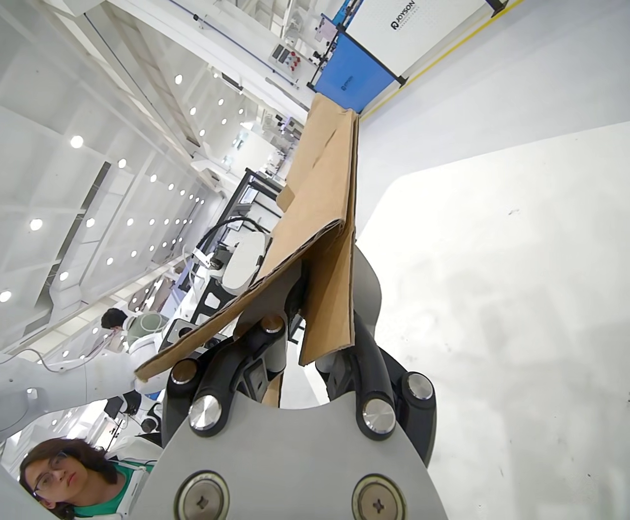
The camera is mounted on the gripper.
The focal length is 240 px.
Is the point at (51,289) or the point at (417,176) the nearer one?

The point at (417,176).

How much distance separates the camera from the point at (312,29)?

431 centimetres.

How do the point at (271,141) and the point at (236,355) compare, which is closer to the camera?

The point at (236,355).

Estimate the real-world distance between the point at (312,29) and the point at (271,141).

249 centimetres.

